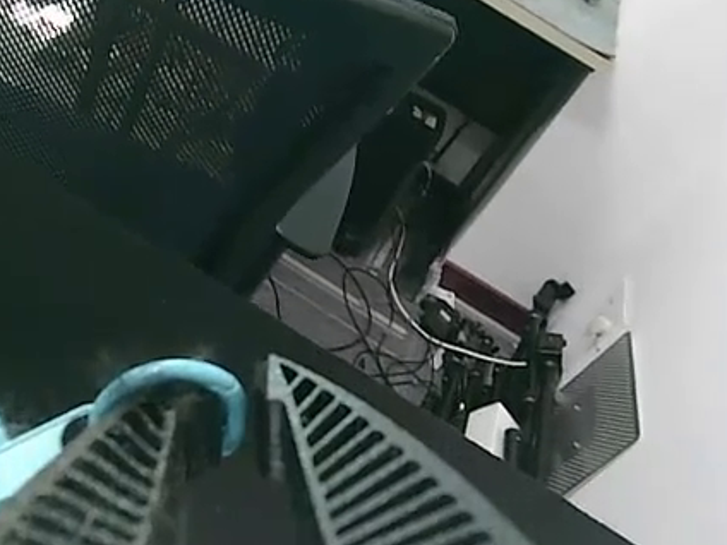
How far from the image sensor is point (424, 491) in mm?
93

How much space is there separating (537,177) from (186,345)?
1.385 m

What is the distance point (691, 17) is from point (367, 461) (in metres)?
1.559

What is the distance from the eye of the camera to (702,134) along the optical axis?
1.466m

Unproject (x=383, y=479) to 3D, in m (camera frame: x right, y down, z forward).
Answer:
(0.002, 0.025, 0.096)

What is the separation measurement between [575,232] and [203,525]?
146.9 centimetres

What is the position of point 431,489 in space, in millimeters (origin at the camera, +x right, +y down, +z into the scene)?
(8, 26, 93)

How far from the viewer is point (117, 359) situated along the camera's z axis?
0.385 m

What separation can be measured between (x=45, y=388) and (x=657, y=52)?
142.6 cm

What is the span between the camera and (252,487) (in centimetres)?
37.2

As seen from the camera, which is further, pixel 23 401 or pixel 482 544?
pixel 23 401

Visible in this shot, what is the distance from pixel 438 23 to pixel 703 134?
1.148 metres

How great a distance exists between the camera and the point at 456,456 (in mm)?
449

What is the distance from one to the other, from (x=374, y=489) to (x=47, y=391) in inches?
11.87

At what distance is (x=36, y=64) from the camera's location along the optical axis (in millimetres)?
496

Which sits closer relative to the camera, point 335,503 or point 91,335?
point 335,503

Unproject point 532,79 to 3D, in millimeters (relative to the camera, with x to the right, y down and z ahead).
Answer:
(336, -385, 1547)

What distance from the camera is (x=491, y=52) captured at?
1.513 meters

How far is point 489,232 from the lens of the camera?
5.919 ft

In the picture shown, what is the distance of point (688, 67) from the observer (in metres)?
1.461
